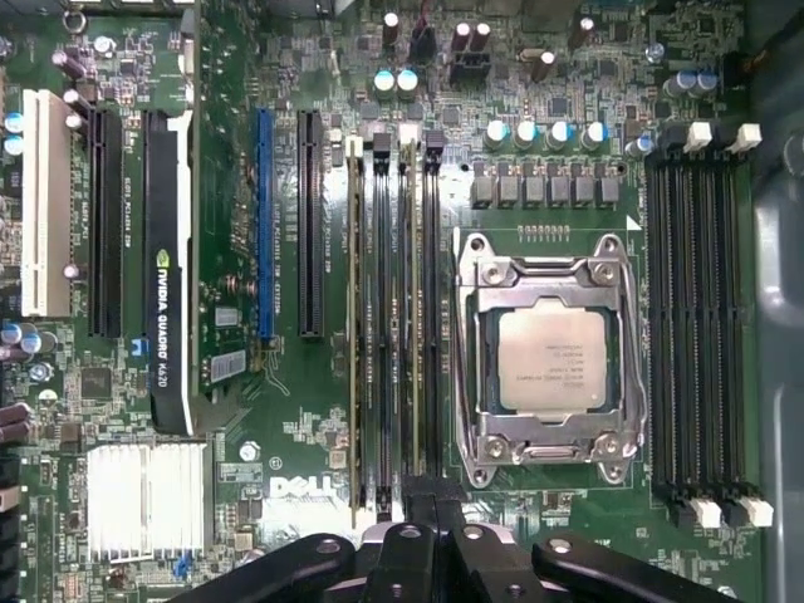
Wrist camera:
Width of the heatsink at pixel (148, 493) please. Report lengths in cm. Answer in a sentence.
The span of the heatsink at pixel (148, 493) from edge to edge is 4.4 cm.
